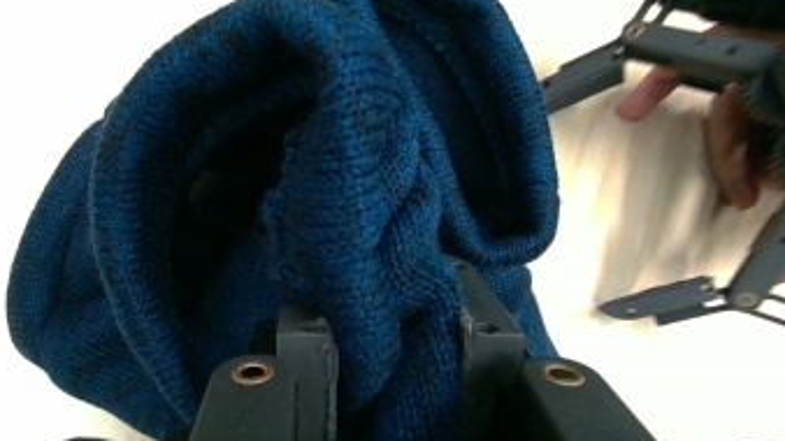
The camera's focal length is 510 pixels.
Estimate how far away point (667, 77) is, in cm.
22.0
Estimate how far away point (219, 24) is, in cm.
7.8
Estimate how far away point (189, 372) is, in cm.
10.0
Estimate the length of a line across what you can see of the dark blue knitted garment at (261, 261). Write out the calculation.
Physical span ≈ 12.8 cm
Opposite edges: (15, 261), (528, 261)
Span in pixels = 528 − 15 = 513 px
